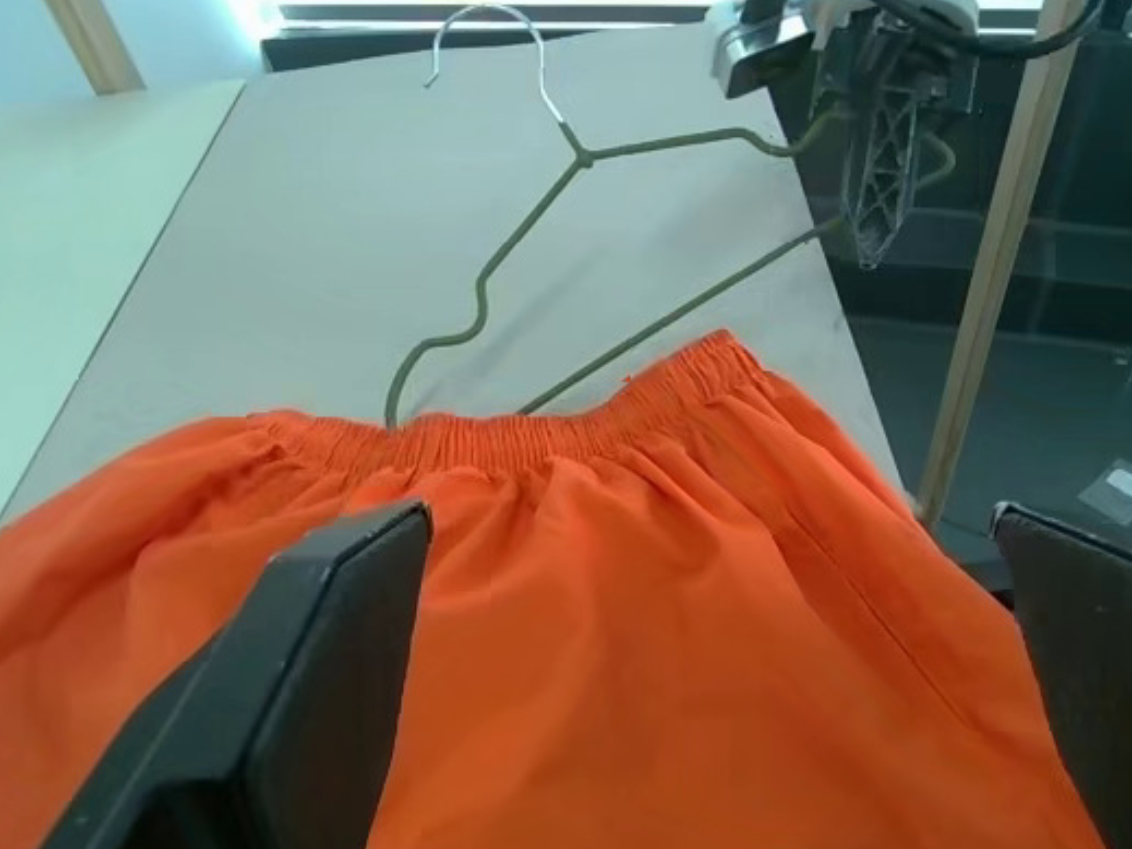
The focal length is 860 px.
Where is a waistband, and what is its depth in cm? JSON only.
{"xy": [661, 398], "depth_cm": 35.3}
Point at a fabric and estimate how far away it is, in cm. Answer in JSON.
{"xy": [720, 721], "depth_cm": 25.9}
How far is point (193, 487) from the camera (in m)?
0.317
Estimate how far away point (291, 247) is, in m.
0.498
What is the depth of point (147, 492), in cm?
31.2
